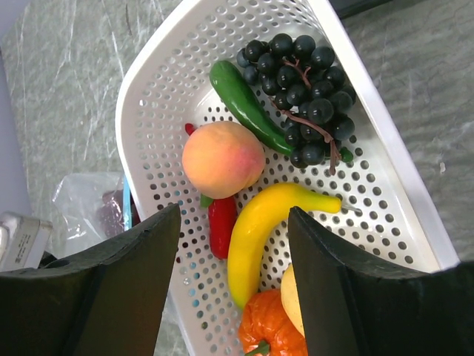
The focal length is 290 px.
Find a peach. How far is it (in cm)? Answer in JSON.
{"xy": [223, 155], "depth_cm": 24.2}
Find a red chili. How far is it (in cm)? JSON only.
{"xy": [223, 209], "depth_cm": 30.8}
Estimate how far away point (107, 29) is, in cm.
43.9
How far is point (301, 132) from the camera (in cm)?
22.2
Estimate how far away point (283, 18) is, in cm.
24.6
